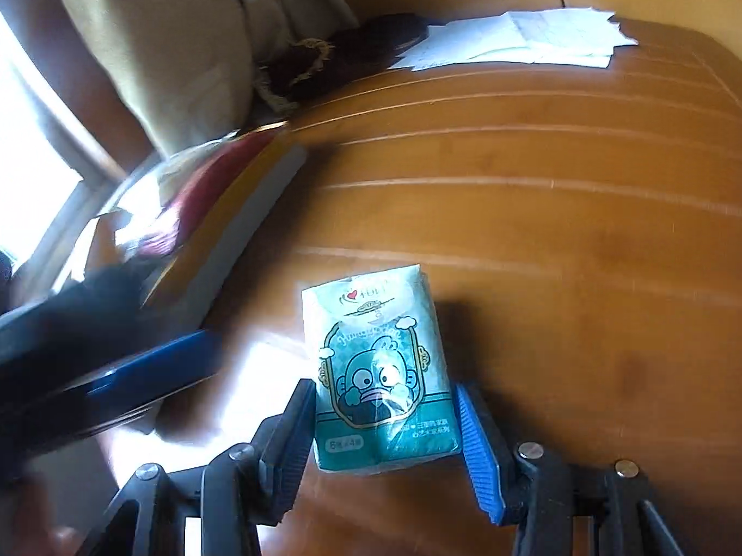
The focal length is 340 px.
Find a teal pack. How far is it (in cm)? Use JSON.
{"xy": [386, 409], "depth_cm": 10.7}
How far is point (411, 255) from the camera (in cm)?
17.9
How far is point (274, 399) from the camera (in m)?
0.164
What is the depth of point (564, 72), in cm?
23.1
